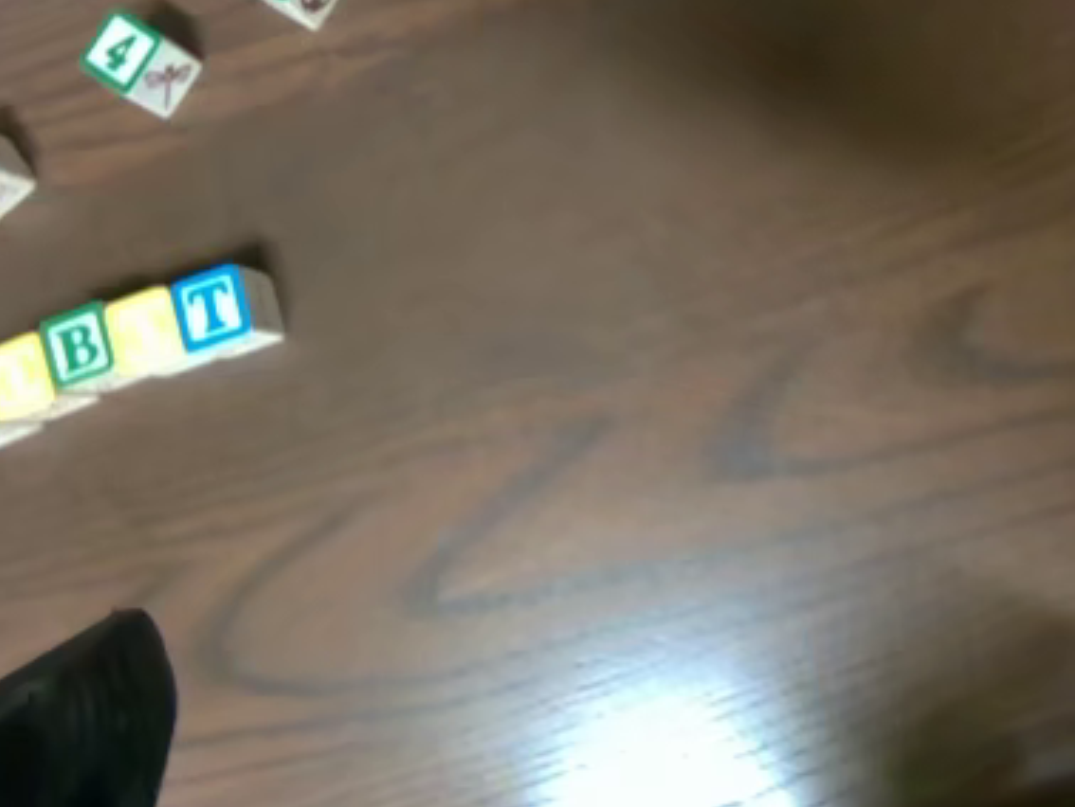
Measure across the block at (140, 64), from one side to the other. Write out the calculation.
True size ≈ 3.1 cm
Edge pixels: (120, 96), (161, 34)
Size in the image = √((161 − 120)² + (96 − 34)²) = 74 px
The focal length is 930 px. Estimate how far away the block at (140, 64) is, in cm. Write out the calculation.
Depth = focal length × true size ÷ size in the image = 930 × 3.1 ÷ 74 = 39.0 cm
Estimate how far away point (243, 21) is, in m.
0.416
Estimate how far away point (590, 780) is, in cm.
36.5
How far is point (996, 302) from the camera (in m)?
0.360
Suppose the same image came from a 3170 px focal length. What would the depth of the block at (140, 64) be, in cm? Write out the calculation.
Depth = focal length × true size ÷ size in the image = 3170 × 3.1 ÷ 74 = 132.8 cm
